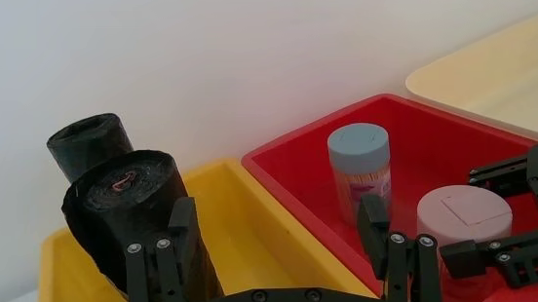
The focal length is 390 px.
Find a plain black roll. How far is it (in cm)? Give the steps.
Location: (96, 138)
Edges: (56, 161), (122, 126)
Size in the image = sqrt((122 - 56)^2 + (161 - 126)^2) = 75 px
Actual size ≈ 4.7 cm
Depth = focal length * actual size / size in the image = 390 * 4.7 / 75 = 24.4 cm
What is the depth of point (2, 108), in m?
0.315
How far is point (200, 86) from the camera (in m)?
0.375
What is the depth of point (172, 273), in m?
0.138
